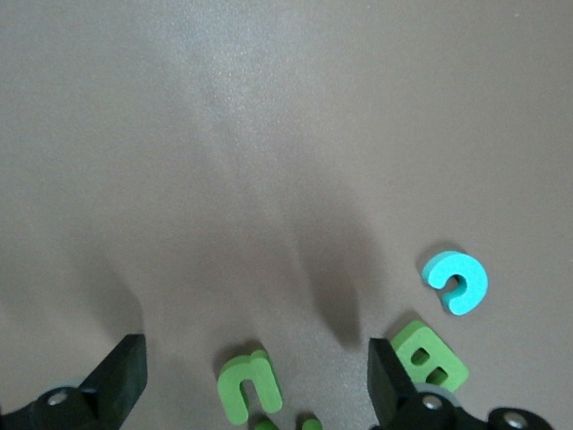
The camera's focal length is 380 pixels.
Q1. From where this photo was taken, how far away is the point at <51, 208>? Measure in centimeters.
A1. ~14.7 centimetres.

Q2. Guess how far the point at <216, 289> is from the lens. Measure in centimeters.
A2. ~15.5 centimetres.

Q3. How much is the distance from the point at <423, 72> to the point at <216, 289>? Measure in centimeters.
A3. ~12.2 centimetres.

Q4. Depth to the point at <235, 99>, please. Measure in centimeters.
A4. ~14.9 centimetres.

Q5. Work out how far the point at <439, 77> is from the camera's viewpoint. Measure in centimeters.
A5. ~15.4 centimetres.

Q6. Please compute the straight-line distance between the point at <147, 298> and the point at <439, 77>. Measure in centimeters.
A6. ~15.0 centimetres.

